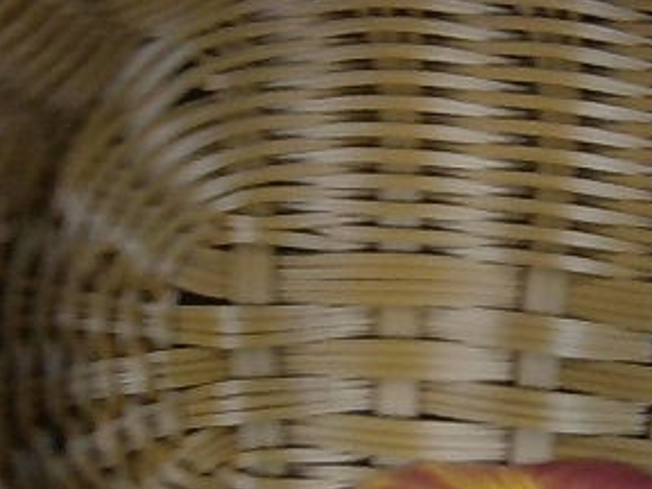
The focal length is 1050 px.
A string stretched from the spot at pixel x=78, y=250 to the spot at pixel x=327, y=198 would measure 2 inches.
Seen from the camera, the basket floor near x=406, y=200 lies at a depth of 9 inches.
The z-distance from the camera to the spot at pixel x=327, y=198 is 9 inches.
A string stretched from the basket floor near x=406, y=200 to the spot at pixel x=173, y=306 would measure 2 inches.
